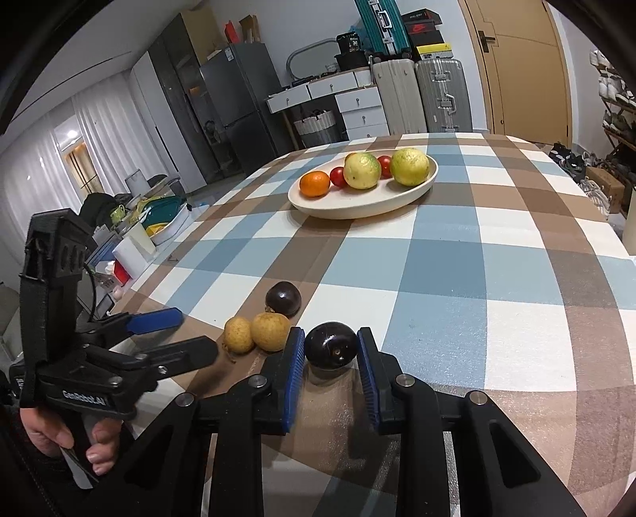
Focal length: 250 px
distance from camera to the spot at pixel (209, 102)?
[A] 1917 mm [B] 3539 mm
A
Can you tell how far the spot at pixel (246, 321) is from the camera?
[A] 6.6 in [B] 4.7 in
A
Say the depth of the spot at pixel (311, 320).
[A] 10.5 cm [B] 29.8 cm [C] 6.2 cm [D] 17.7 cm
D
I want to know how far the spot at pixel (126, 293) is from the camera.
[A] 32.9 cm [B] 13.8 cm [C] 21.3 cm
A
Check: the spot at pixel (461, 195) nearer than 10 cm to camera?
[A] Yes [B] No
B
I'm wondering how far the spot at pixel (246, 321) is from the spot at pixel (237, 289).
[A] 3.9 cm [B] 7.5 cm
B
